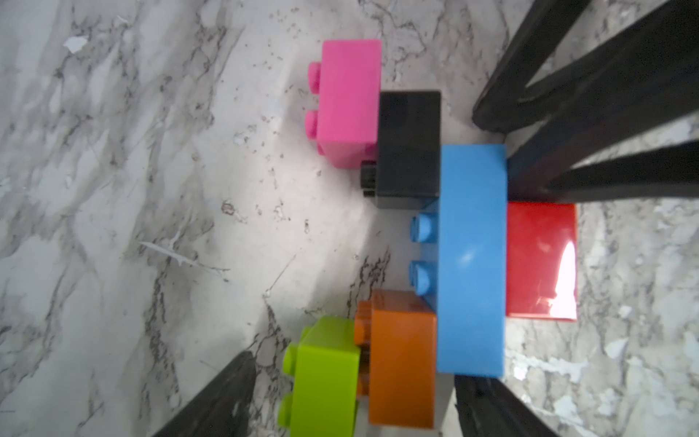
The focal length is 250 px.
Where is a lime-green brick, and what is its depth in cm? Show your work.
Location: (324, 405)
Opposite edges: (290, 375), (357, 379)
Size in pixels = sqrt((357 - 290)^2 + (379 - 375)^2) = 67 px
True size ≈ 2.1 cm
Distance from the camera = focal length * true size / size in pixels = 250 * 2.1 / 67 = 7.8 cm
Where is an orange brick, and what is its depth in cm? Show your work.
Location: (399, 328)
Opposite edges: (369, 358), (435, 359)
Size in pixels = sqrt((435 - 369)^2 + (359 - 358)^2) = 66 px
True size ≈ 1.9 cm
Distance from the camera = focal length * true size / size in pixels = 250 * 1.9 / 66 = 7.2 cm
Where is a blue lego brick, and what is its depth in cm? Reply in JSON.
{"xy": [459, 228], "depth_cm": 7.1}
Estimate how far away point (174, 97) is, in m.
0.12
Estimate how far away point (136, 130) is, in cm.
12.0
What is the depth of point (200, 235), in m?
0.12
